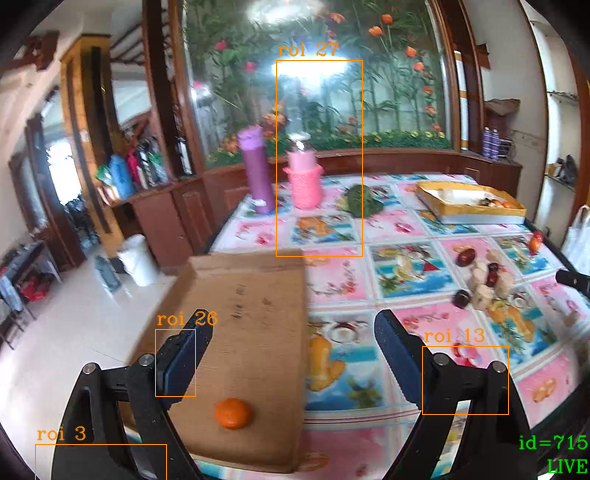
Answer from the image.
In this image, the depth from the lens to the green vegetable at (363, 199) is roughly 0.496 metres.
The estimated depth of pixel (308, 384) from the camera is 0.205 metres.
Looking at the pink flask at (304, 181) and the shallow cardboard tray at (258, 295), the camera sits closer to the shallow cardboard tray.
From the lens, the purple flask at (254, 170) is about 0.530 metres away.
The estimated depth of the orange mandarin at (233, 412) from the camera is 0.160 metres.
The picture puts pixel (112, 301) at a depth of 1.522 metres.
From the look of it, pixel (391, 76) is 1.048 metres from the camera.
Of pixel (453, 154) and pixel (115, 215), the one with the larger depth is pixel (115, 215).
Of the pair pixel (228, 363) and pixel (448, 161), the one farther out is pixel (448, 161).
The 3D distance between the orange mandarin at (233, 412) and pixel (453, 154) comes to 1.727 metres.
